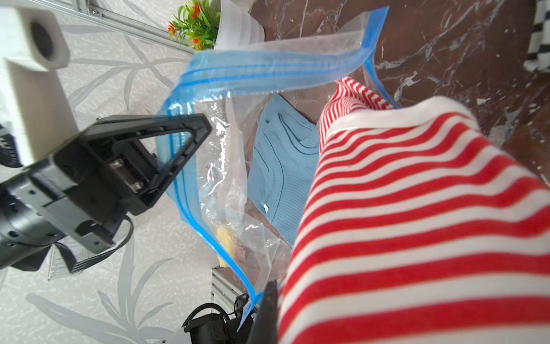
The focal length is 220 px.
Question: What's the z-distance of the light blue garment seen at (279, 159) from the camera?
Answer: Looks like 40.1 cm.

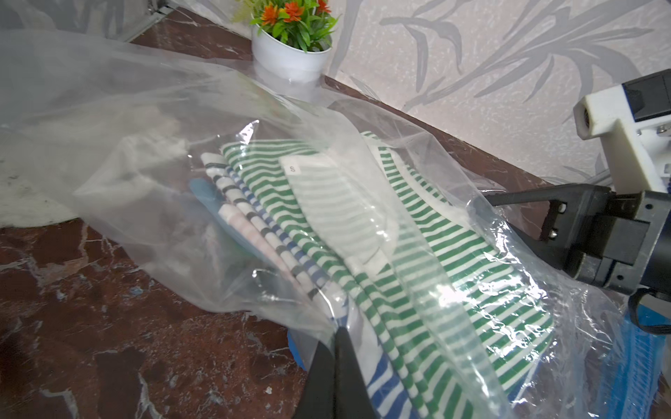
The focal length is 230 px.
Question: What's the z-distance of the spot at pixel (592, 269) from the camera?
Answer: Looks like 16.8 cm.

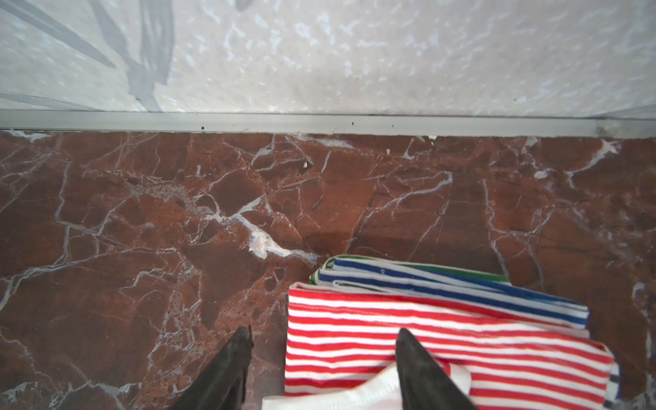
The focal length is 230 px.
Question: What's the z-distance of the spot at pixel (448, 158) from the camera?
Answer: Looks like 21.9 cm.

